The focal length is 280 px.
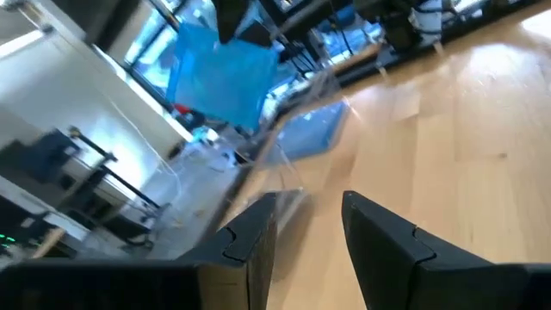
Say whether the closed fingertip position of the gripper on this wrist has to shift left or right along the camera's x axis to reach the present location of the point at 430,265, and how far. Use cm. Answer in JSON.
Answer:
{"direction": "right", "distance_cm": 2.1}

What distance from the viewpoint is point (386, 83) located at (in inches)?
21.64

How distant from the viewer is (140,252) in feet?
9.635

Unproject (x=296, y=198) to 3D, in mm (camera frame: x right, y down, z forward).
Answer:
(28, 61, 417)

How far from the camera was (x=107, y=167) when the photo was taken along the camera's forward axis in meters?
2.913

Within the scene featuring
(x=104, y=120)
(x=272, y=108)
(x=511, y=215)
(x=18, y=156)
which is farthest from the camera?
(x=104, y=120)

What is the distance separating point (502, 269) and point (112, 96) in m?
5.086

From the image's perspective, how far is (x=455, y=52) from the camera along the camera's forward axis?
1.561ft

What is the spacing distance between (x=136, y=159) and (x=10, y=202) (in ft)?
6.738

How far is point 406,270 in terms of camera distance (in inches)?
2.45

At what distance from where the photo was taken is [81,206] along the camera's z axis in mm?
2714

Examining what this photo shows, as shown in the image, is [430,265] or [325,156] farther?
[325,156]

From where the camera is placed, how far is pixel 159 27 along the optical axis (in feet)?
12.452

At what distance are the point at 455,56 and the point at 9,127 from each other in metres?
4.583

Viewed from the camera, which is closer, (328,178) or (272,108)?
(328,178)

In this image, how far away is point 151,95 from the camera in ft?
15.159

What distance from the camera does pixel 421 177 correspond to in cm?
34.4

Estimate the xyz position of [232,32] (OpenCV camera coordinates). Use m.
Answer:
(-0.075, -0.204, 0.451)

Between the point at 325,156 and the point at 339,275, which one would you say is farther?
the point at 325,156

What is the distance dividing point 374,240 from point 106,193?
3.658 metres

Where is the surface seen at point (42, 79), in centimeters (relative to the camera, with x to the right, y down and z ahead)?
(-313.1, -103.9, 366.7)

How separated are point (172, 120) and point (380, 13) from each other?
191.24 inches

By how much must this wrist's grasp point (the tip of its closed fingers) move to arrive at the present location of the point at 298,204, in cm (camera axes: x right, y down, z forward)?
(2.1, 5.3, 31.9)

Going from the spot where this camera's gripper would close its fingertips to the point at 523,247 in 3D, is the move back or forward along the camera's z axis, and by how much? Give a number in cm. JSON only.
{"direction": "forward", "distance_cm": 12.1}

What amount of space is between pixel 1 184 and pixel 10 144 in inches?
51.36

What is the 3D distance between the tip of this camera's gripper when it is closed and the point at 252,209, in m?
0.028

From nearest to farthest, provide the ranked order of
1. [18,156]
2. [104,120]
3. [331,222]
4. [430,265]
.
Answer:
[430,265] → [331,222] → [18,156] → [104,120]
